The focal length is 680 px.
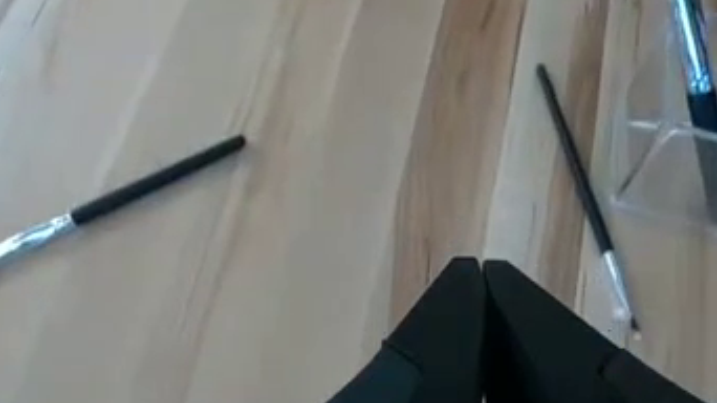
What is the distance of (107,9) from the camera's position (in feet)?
1.220

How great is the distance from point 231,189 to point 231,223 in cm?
1.7

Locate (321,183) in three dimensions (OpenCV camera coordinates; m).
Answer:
(-0.016, -0.009, 0.325)

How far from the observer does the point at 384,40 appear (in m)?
0.355

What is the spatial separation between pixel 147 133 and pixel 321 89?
87 mm

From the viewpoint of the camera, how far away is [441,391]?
0.211 feet

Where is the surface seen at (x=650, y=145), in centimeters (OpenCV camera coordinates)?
(14.5, -2.8, 32.2)

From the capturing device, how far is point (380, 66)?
0.349 meters

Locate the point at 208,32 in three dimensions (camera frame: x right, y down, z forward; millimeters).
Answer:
(-77, -89, 363)

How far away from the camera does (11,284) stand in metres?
0.314

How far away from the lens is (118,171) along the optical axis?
1.094 feet

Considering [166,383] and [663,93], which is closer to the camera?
[166,383]

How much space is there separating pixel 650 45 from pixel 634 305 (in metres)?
0.144

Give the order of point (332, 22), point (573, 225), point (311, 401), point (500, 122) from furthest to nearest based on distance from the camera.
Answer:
point (332, 22), point (500, 122), point (573, 225), point (311, 401)

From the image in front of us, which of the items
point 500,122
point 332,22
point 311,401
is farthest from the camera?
point 332,22

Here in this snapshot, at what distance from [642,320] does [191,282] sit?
199mm

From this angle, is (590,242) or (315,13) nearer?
(590,242)

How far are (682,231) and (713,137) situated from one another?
2.06 inches

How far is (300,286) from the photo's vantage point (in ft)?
1.004

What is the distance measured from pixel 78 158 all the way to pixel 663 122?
287 millimetres

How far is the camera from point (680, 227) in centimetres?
30.5

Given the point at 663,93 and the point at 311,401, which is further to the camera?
the point at 663,93

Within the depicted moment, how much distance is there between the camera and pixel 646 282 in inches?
11.65
